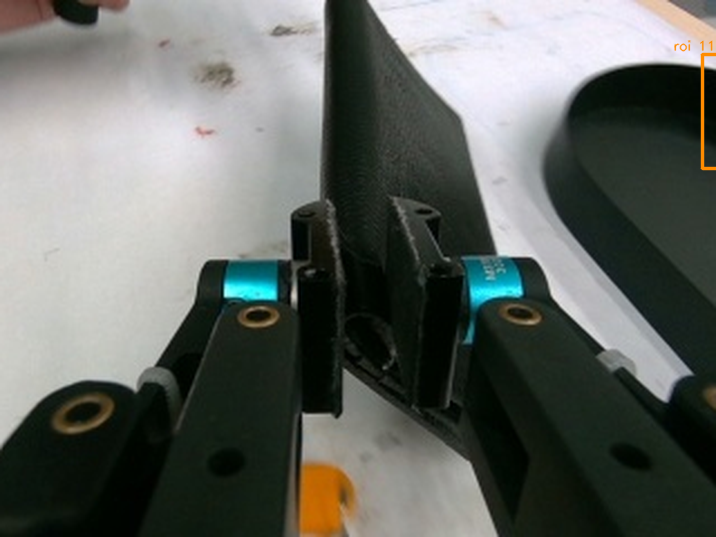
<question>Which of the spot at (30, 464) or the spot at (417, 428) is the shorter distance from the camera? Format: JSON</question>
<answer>{"result": "spot at (30, 464)"}</answer>
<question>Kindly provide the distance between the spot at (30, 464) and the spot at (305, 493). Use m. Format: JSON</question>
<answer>{"result_m": 0.121}</answer>
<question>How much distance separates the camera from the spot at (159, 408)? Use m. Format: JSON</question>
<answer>{"result_m": 0.062}</answer>
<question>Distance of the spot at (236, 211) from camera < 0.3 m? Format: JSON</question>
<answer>{"result": true}</answer>
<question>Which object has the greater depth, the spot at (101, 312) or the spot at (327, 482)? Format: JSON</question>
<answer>{"result": "spot at (101, 312)"}</answer>
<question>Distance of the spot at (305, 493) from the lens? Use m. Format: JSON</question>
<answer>{"result_m": 0.156}</answer>
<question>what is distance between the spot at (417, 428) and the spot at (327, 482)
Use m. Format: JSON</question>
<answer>{"result_m": 0.038}</answer>
